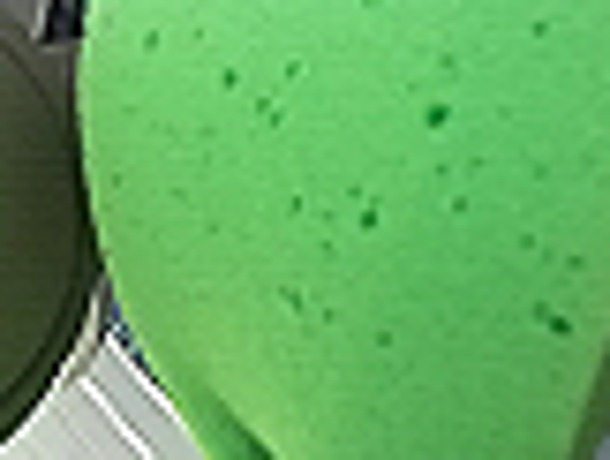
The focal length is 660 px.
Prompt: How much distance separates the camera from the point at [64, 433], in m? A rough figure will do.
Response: 1.15m.

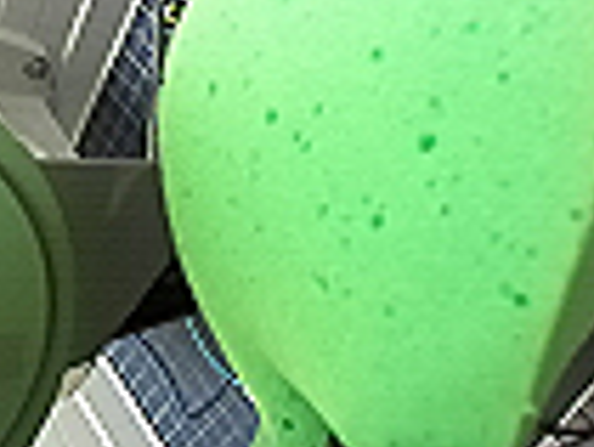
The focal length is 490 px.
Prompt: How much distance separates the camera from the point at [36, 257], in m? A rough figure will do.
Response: 0.14m.

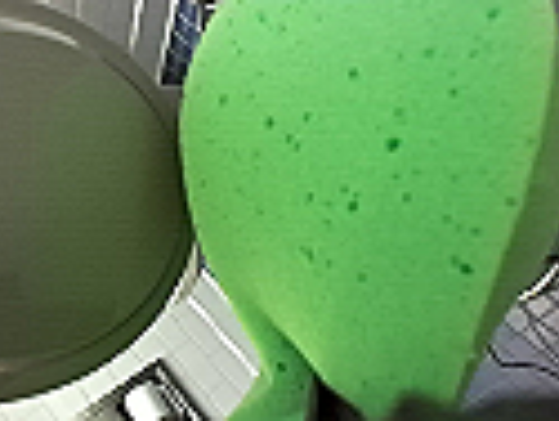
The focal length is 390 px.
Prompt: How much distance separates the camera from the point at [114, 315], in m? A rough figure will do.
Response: 0.14m.

